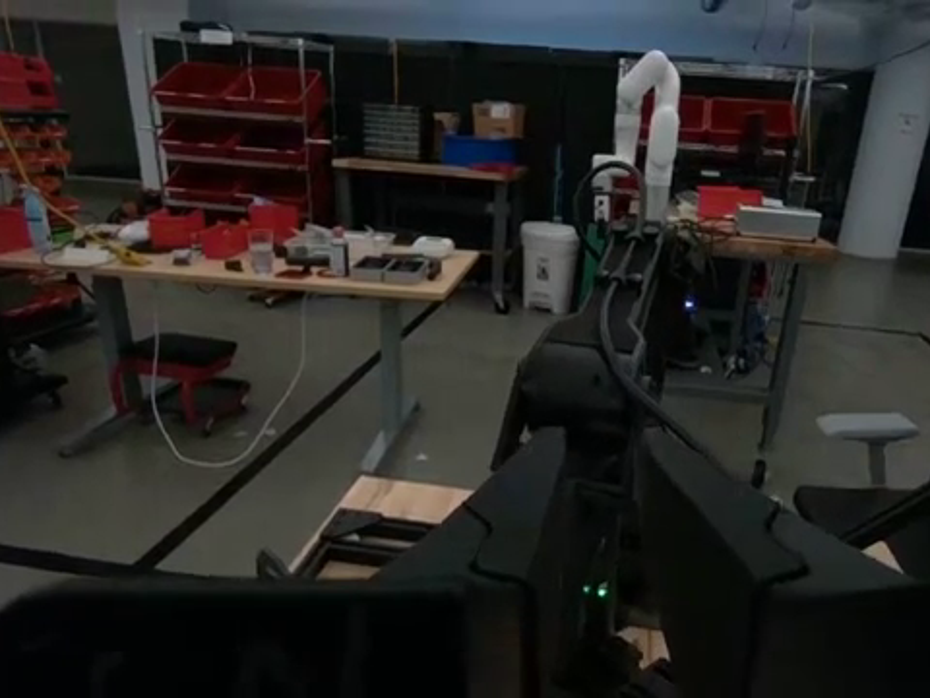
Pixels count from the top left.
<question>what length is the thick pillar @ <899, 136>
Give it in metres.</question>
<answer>About 1.75 metres.</answer>
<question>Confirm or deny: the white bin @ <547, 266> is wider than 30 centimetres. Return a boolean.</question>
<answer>True</answer>
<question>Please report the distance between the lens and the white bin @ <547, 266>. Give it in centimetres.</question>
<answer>About 475 centimetres.</answer>
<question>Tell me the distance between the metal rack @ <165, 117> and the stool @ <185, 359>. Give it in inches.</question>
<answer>About 119 inches.</answer>
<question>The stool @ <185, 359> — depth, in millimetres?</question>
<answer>About 2790 millimetres.</answer>
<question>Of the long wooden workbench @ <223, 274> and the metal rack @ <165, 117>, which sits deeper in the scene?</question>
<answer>The metal rack.</answer>
